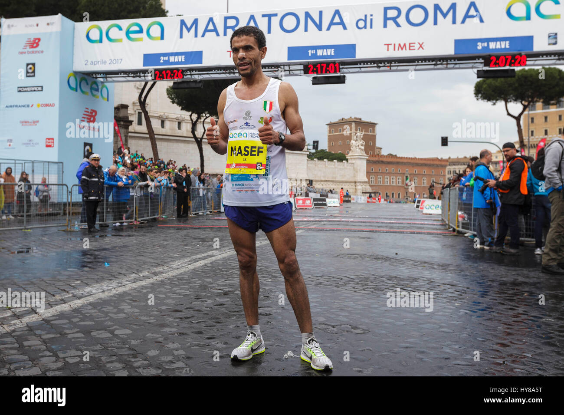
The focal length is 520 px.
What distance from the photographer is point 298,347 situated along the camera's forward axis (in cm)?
334

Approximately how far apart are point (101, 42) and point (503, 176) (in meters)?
16.5

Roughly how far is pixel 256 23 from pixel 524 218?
41.5 feet

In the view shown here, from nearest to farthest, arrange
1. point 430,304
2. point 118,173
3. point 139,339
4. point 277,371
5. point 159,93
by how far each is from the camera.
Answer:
point 277,371
point 139,339
point 430,304
point 118,173
point 159,93

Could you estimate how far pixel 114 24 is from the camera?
20125mm

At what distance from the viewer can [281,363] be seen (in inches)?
120

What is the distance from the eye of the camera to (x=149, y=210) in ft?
50.9

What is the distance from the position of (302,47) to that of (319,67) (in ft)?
3.14

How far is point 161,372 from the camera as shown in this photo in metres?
2.83

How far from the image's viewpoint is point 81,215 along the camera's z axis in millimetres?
12711

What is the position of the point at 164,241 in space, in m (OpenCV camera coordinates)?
(-2.28, 0.66, 9.98)

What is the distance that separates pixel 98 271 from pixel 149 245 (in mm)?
2919

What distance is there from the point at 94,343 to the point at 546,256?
619cm

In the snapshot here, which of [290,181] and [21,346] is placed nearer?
[21,346]

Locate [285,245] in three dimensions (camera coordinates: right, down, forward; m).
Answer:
(0.02, 0.23, 3.15)

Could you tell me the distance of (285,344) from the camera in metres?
3.41

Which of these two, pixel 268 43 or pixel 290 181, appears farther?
pixel 290 181

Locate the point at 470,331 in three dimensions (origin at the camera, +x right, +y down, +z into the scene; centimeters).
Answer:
(142, 93, 387)

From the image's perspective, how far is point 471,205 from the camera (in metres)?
12.0

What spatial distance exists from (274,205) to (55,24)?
19.3 meters

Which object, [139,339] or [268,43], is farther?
[268,43]

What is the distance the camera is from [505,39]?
1744 centimetres

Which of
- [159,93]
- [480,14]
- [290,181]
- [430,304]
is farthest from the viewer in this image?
[290,181]
